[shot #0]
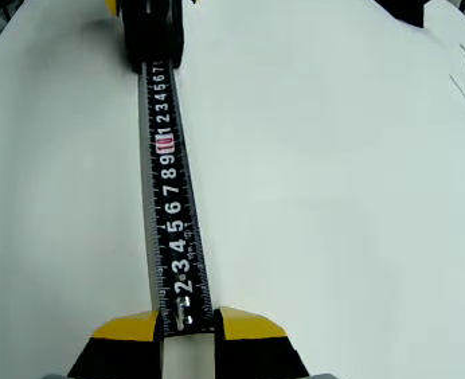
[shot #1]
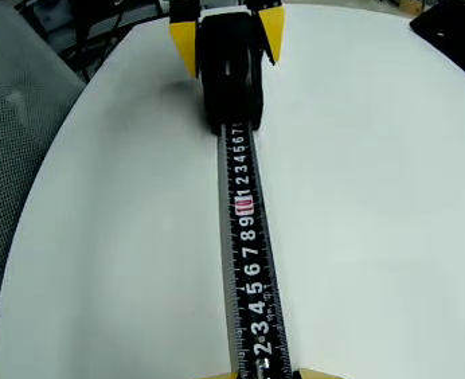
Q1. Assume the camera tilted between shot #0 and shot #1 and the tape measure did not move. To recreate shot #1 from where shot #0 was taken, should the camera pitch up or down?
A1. Up.

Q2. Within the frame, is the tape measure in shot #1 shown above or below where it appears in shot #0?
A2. Below.

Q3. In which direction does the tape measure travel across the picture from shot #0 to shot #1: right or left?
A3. Right.

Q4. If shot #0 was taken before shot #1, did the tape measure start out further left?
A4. Yes.

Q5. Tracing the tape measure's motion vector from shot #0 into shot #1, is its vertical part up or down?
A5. Down.

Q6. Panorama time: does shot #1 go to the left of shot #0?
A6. Yes.

